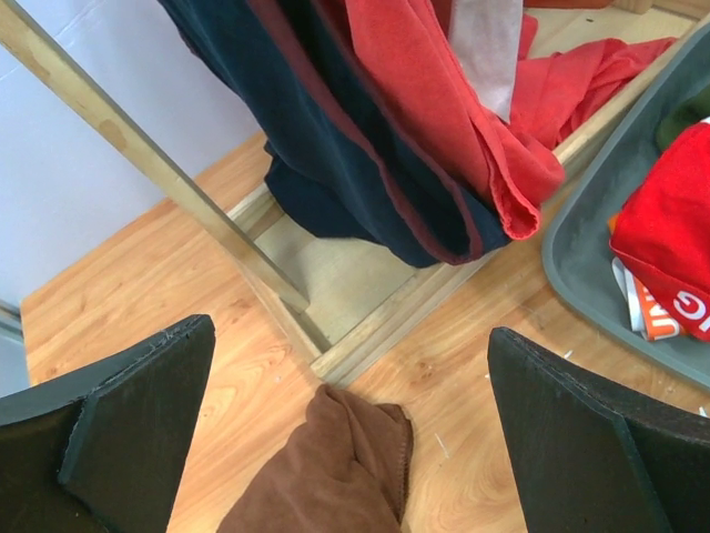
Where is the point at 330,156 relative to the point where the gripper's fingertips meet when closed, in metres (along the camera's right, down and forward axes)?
(-0.015, -0.095, 0.179)

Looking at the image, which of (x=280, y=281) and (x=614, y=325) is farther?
(x=280, y=281)

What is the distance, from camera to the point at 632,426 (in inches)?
2.88

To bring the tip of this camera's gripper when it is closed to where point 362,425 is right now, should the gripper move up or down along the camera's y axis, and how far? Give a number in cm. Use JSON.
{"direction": "down", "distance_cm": 11.3}

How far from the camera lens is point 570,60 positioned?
0.512 meters

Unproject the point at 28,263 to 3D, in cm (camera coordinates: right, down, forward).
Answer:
(-44.9, -0.4, 65.0)

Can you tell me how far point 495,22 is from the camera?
0.827 ft

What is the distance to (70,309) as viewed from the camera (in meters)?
0.637

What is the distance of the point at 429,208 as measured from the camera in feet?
0.985

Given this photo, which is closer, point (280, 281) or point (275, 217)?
point (280, 281)

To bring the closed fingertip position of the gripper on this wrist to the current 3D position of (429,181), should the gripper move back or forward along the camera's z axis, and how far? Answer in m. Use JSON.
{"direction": "forward", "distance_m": 0.139}

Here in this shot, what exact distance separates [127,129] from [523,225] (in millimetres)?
265

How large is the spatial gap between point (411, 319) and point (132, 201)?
447mm

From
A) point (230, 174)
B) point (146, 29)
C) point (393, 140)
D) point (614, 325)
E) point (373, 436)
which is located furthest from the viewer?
point (230, 174)

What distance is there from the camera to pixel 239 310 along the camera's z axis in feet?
1.783

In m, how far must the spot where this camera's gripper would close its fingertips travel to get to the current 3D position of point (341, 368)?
0.286

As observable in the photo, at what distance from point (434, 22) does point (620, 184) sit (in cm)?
32.0

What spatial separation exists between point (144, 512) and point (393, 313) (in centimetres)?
33.2

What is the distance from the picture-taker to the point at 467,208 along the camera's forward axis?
305 millimetres

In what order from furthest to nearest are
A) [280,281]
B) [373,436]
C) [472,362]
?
[280,281] > [472,362] > [373,436]

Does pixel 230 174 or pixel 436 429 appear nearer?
pixel 436 429

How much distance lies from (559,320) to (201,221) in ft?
1.030

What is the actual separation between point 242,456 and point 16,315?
0.446 meters

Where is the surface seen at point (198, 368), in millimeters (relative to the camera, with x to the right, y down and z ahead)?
(-45, 29, 136)

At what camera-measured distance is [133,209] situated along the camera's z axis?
26.60 inches

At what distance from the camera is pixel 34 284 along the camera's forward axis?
0.675 meters

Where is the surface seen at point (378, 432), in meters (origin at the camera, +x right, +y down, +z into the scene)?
(0.020, 0.137, 0.394)
